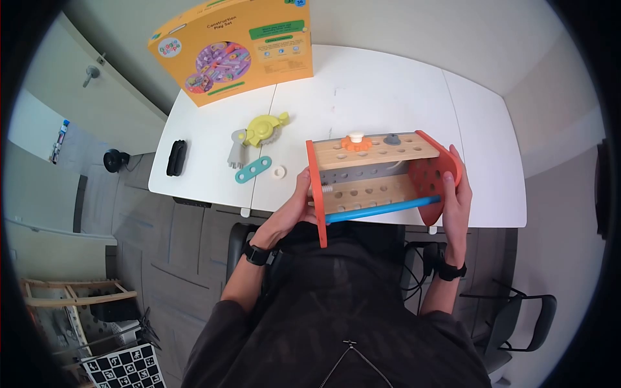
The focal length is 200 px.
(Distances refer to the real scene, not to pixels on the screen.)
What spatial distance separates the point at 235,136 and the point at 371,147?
0.341m

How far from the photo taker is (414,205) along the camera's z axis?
31.8 centimetres

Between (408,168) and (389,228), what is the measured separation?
0.728ft

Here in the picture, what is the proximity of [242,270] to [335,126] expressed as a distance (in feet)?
1.377

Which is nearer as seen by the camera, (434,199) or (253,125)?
(434,199)

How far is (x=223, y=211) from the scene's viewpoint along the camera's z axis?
1.243 m

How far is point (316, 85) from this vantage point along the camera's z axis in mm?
543

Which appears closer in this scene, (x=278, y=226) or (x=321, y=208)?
(x=321, y=208)

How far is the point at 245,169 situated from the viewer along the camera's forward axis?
1.633 feet

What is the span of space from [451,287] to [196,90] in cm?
81.5

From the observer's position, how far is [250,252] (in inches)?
13.86

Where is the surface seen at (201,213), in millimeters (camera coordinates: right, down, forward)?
(-732, 170, 1237)

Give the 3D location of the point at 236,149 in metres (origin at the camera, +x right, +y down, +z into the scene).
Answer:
(-0.181, -0.103, 0.477)

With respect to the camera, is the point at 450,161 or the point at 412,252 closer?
the point at 450,161

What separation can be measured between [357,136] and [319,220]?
15.7cm

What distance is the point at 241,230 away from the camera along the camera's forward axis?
459 millimetres

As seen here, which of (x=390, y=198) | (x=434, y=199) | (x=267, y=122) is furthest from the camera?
(x=267, y=122)

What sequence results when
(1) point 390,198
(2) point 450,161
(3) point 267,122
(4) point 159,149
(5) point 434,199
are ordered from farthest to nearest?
(4) point 159,149 > (3) point 267,122 > (1) point 390,198 > (5) point 434,199 > (2) point 450,161

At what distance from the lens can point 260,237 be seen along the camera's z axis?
35.2 cm

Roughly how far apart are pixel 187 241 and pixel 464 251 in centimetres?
150.2

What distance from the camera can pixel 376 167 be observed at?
0.431 meters

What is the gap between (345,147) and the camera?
0.330 meters

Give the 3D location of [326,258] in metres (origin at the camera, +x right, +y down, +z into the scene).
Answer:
(0.049, 0.177, 0.484)
